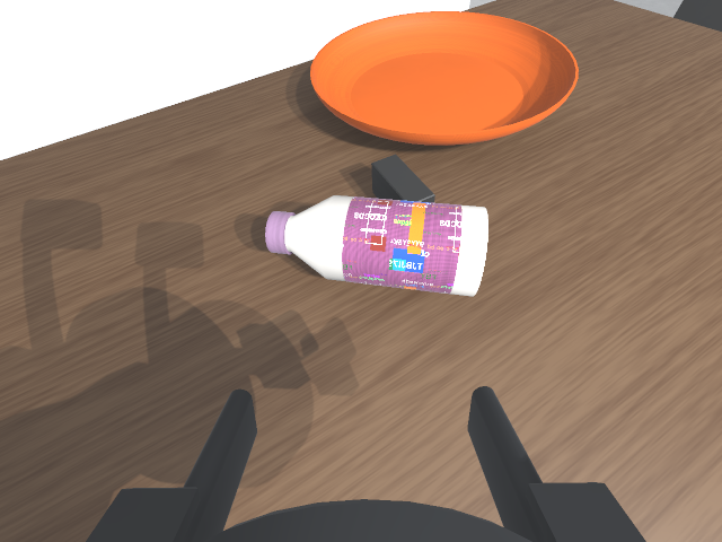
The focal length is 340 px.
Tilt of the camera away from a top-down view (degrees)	36
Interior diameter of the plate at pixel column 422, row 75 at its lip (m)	0.271
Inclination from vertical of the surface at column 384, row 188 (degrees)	1
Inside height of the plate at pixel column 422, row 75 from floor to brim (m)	0.032
